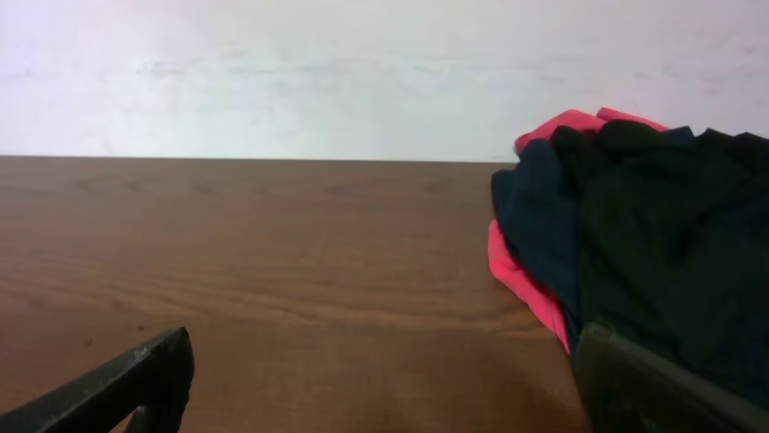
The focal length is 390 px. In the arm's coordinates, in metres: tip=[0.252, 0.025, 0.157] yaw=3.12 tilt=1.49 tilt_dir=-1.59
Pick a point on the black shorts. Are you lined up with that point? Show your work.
Black shorts: pixel (685, 241)
Going straight down, the gripper lands: below the picture
Error right in the picture: about 0.214 m
Error up in the picture: about 0.171 m
Picture right, in the arm's axes = (cos(yaw), sin(yaw)) = (cos(3.12), sin(3.12)) = (-1.000, 0.022)
Picture up, in the arm's axes = (-sin(yaw), cos(yaw)) = (-0.022, -1.000)
Move = error right * picture right + error up * picture up = 0.214 * (-1.000, 0.022) + 0.171 * (-0.022, -1.000) = (-0.218, -0.166) m
Goal = tip + move = (0.252, 0.025) + (-0.218, -0.166) = (0.034, -0.141) m
Distance to move = sqrt((-0.218)^2 + (-0.166)^2) = 0.274 m
Lined up (within 0.02 m)? 0.274 >= 0.02, so no
